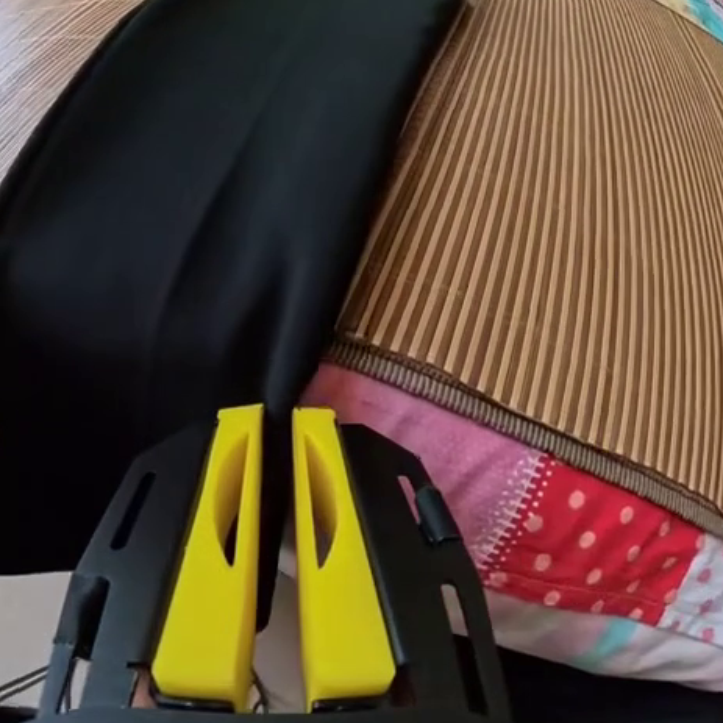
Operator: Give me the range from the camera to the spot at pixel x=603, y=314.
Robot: Maybe 213 mm.
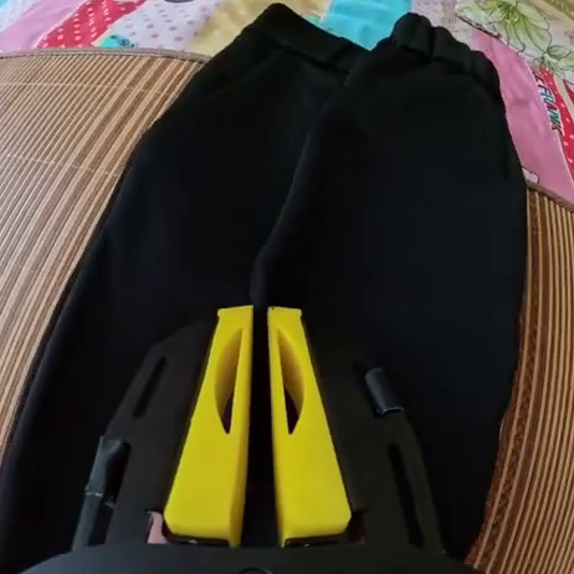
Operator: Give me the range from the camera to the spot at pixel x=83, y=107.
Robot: Maybe 272 mm.
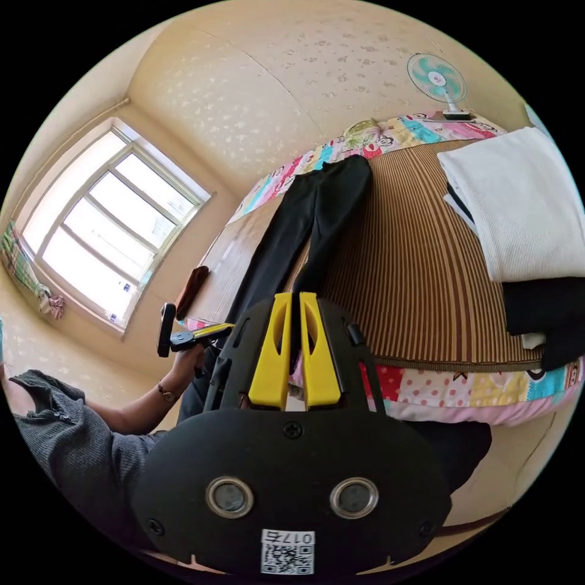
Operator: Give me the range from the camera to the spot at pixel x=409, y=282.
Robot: Maybe 267 mm.
